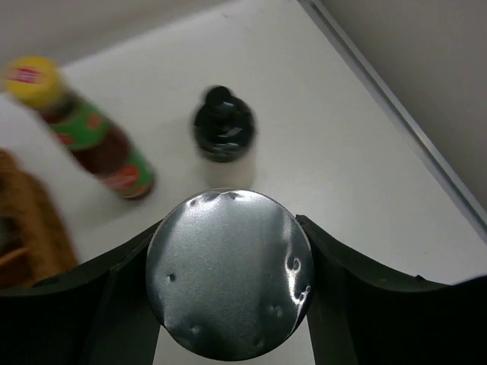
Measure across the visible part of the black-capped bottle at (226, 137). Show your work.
Real size ≈ 5.4 cm
Edges: (194, 137), (256, 137)
Size in the image = 256 − 194 = 62 px
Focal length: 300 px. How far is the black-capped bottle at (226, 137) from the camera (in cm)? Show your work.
Depth = focal length × real size / size in the image = 300 × 5.4 / 62 = 26.1 cm
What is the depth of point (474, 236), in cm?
33.8
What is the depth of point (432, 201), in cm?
35.2
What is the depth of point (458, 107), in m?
0.35
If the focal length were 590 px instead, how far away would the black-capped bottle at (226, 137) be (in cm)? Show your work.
Depth = focal length × real size / size in the image = 590 × 5.4 / 62 = 51.4 cm
